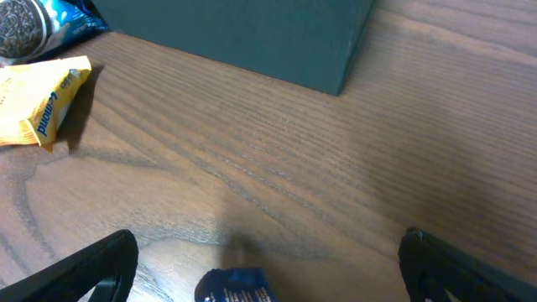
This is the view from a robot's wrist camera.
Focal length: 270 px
<question>Which way, left or right, should a helper shove the small yellow packet @ [39, 85], as seen by the camera, so the gap between it and the gripper shrinks?
Options: left | right</question>
<answer>right</answer>
<question>If the small yellow packet @ [39, 85] and the small blue packet @ [233, 284] swapped places, would the small yellow packet @ [39, 85] end up farther from the camera than it is now?
Options: no | yes</question>
<answer>no</answer>
<question>Panning which way, left or right, would carry the small yellow packet @ [39, 85] out of view before it ever reaches the centre?
Options: left | right</question>
<answer>right</answer>
<question>If you crop this photo a little at a time from the bottom edge, which of the small blue packet @ [233, 284] or the Oreo packet @ [44, 24] gets cut off first?
Options: the small blue packet | the Oreo packet</question>
<answer>the small blue packet</answer>
<question>In a left-to-right mirrored copy of this picture, which half holds the Oreo packet @ [44, 24]: left or right?
Options: left | right</question>
<answer>right</answer>
<question>If a robot used the small blue packet @ [233, 284]'s position as its estimate of where the Oreo packet @ [44, 24] is, which way would that estimate be off in the image, right or left?
Options: left | right</question>
<answer>right</answer>
